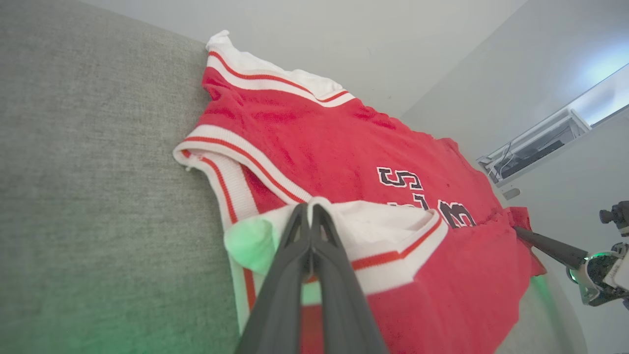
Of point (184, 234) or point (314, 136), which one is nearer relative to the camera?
point (184, 234)

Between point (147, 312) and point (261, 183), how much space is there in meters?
0.083

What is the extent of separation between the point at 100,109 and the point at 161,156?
0.150 ft

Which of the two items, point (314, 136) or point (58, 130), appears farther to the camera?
point (314, 136)

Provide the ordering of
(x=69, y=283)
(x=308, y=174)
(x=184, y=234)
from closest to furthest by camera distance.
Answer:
(x=69, y=283), (x=184, y=234), (x=308, y=174)

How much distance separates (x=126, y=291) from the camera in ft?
0.300

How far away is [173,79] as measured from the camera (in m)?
0.179

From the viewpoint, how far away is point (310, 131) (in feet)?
0.720

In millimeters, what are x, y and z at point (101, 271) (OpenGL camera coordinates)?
(-84, -41, -91)

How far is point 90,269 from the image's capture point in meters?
0.089

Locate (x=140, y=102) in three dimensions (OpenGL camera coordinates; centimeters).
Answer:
(-11.2, 4.3, -15.1)

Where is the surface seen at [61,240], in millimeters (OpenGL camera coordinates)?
(-100, -29, -90)

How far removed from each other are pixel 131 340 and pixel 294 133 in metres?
0.162

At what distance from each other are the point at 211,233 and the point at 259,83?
13.9cm

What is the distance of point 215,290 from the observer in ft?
0.355

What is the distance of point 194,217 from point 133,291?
4.0cm

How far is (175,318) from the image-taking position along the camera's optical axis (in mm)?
94

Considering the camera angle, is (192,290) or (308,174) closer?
(192,290)

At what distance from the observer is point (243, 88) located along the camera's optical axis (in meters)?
0.200

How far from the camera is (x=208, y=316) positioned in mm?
101

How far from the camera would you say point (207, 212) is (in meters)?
0.129

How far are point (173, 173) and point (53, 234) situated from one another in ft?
0.181

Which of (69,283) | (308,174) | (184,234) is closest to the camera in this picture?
(69,283)
